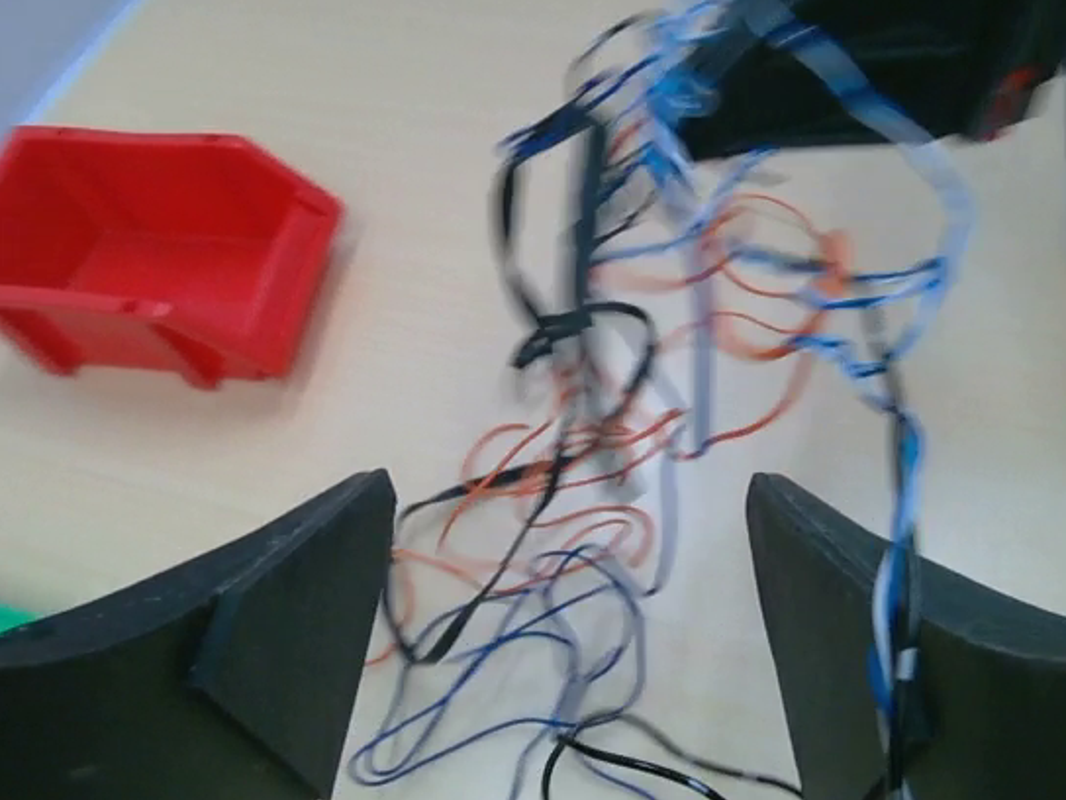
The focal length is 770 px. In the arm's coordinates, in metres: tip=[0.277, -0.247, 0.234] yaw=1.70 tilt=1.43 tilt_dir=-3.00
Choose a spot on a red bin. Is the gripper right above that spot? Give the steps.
Red bin: pixel (171, 253)
Where the gripper would land: (618, 696)
Gap right in the image ≈ -0.275 m
Gap up in the image ≈ 0.262 m
Image right, in the arm's axes = (cos(yaw), sin(yaw)) = (cos(1.70), sin(1.70)) = (-0.129, 0.992)
Image up, in the arm's axes = (-sin(yaw), cos(yaw)) = (-0.992, -0.129)
Move = gap right × image right + gap up × image up = -0.275 × (-0.129, 0.992) + 0.262 × (-0.992, -0.129) = (-0.224, -0.307) m
Target = tip + move = (0.277, -0.247) + (-0.224, -0.307) = (0.053, -0.554) m
Length of the move = √((-0.224)² + (-0.307)²) = 0.380 m
Lined up (within 0.02 m)? 0.380 ≥ 0.02, so no
